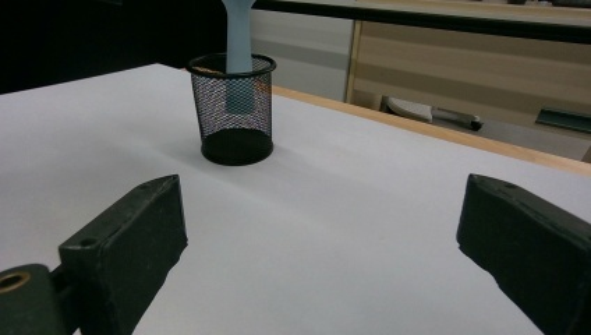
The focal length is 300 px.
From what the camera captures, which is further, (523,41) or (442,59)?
(442,59)

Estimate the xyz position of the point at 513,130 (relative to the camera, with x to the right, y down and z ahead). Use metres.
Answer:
(1.350, -0.232, 1.845)

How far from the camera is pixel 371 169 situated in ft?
1.085

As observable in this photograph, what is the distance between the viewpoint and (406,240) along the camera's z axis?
24.1 cm

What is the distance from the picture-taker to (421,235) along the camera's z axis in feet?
0.811

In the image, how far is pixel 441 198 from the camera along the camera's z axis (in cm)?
29.1

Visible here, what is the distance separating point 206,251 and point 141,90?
0.403m

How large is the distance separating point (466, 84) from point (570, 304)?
1.426 m

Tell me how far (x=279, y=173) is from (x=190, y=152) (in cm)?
11.0

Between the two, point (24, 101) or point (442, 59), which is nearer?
point (24, 101)

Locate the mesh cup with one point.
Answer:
[236, 108]

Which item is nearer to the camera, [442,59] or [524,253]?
[524,253]

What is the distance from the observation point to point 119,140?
0.362 metres

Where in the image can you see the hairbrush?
(237, 42)

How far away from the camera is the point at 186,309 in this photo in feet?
0.603

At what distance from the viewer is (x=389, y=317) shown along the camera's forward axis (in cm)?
18.6

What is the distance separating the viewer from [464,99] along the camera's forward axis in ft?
4.244

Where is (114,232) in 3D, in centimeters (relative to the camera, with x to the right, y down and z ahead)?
(-3.7, 1.3, 6.1)

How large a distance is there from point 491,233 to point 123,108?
488mm
